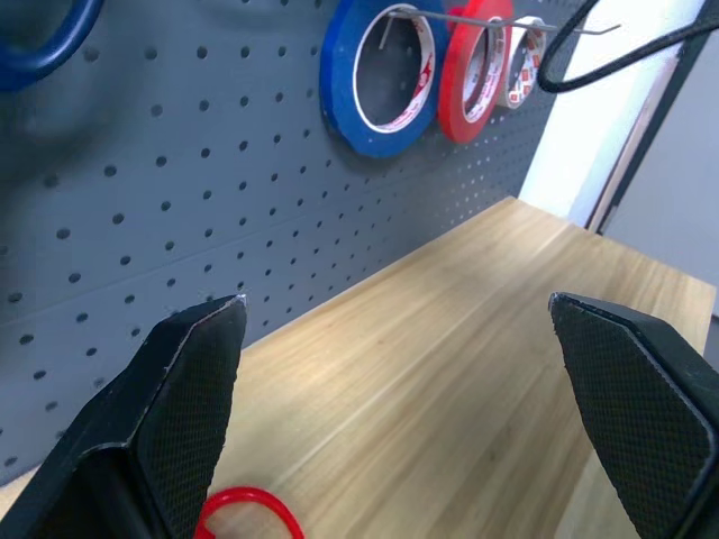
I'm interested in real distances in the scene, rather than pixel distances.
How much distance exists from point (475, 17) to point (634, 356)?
0.969 ft

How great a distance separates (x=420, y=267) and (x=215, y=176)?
26.8cm

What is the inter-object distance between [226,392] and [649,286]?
0.581 meters

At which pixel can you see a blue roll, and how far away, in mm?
[376, 67], 291 mm

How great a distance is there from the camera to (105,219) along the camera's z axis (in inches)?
8.24

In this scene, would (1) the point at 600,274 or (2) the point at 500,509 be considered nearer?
(2) the point at 500,509

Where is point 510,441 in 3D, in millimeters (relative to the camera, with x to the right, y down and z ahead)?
(108, 122, 313)

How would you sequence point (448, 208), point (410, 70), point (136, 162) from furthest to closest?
point (448, 208), point (410, 70), point (136, 162)

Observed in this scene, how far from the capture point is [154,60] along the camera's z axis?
190mm

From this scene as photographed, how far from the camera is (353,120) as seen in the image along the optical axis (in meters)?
0.279

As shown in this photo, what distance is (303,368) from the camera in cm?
33.2

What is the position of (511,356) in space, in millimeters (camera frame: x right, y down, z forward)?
(132, 74, 381)

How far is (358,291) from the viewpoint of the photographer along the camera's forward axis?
0.417m

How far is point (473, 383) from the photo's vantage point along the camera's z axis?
34.9cm

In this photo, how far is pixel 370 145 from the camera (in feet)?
0.991

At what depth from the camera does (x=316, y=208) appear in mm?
328

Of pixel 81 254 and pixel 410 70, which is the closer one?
pixel 81 254

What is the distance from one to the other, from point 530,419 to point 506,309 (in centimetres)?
12.7
